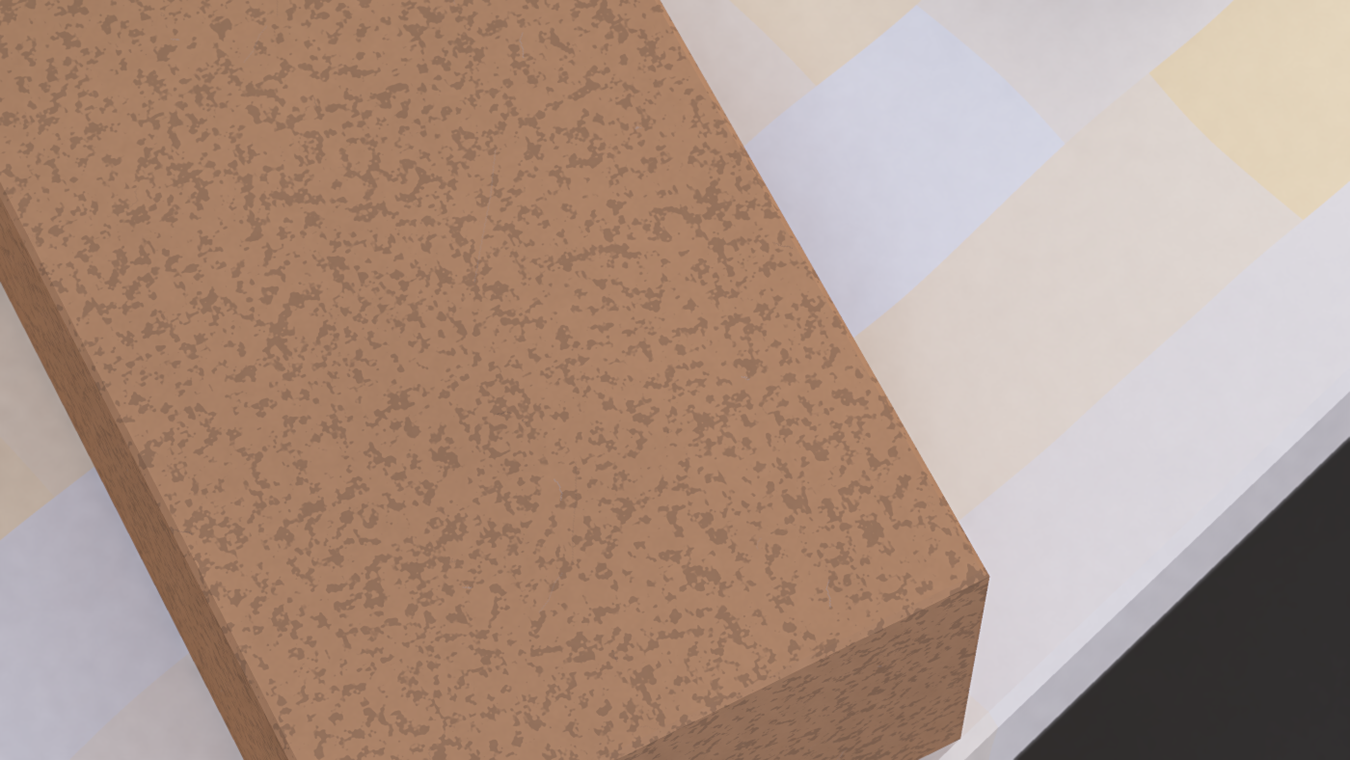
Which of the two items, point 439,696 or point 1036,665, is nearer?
point 439,696

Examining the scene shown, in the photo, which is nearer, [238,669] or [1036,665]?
[238,669]

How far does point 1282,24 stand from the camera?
72.2cm

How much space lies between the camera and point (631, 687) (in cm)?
61.8

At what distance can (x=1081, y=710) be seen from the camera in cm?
134.9

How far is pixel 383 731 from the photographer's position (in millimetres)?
616

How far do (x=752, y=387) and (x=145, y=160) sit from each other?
80 millimetres

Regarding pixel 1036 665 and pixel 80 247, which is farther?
pixel 1036 665

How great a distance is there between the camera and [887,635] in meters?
0.625

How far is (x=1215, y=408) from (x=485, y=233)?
0.379ft

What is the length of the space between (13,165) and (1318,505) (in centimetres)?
77.1

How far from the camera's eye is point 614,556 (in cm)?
62.4

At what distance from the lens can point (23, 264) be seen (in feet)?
2.150

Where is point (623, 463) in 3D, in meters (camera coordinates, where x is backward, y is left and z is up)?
(-0.629, 0.006, -0.010)

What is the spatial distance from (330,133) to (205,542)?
0.181 ft

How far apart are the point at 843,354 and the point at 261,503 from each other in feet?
0.238

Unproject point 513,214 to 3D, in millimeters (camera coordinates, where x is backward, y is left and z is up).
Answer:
(-641, 20, 20)

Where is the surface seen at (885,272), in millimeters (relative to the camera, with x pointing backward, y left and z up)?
(-708, -28, 15)

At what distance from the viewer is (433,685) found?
0.618 metres

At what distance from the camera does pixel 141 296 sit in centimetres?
63.7

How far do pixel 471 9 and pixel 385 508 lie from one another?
0.220 feet
